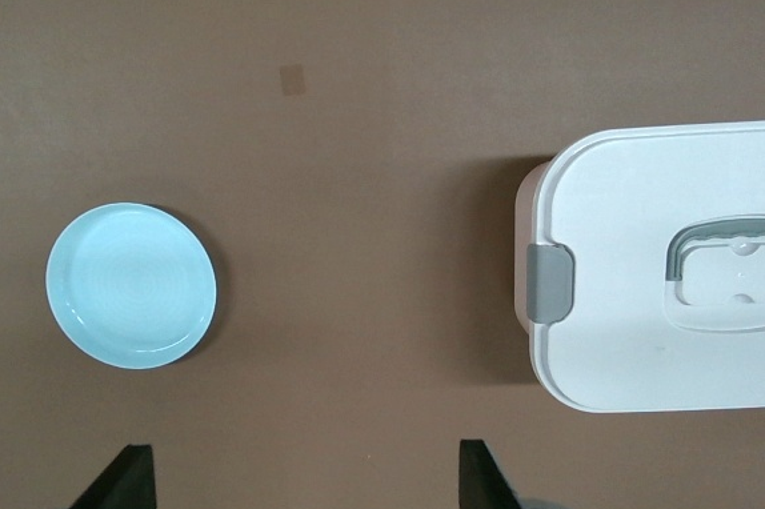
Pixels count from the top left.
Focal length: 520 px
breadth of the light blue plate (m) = 0.185
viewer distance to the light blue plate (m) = 0.569
